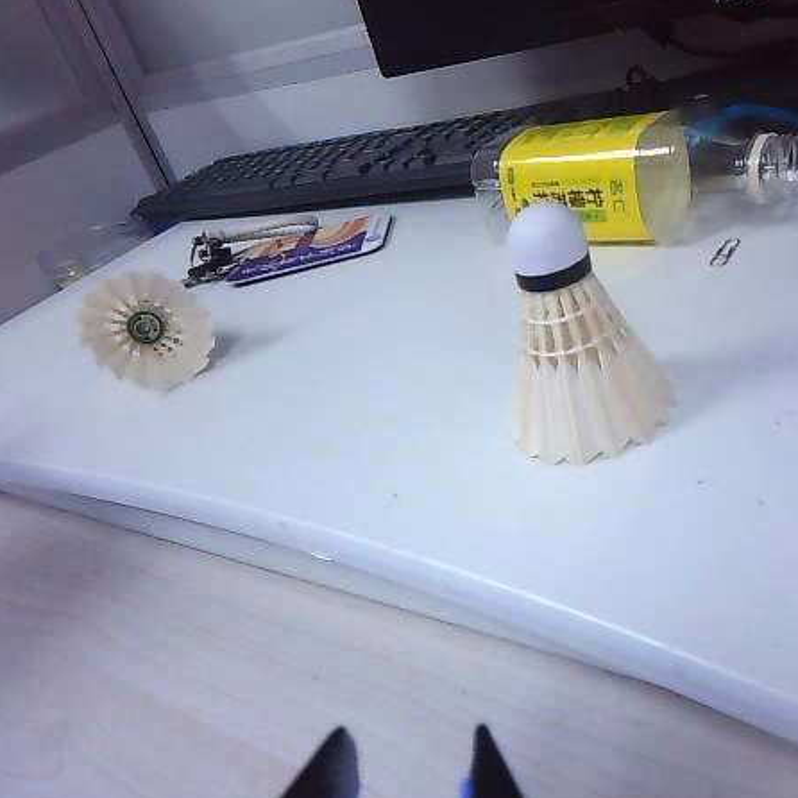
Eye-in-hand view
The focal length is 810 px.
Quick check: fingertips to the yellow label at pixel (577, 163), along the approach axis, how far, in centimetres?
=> 35.7 cm
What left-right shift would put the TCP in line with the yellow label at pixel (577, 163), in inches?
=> right 1.7 in
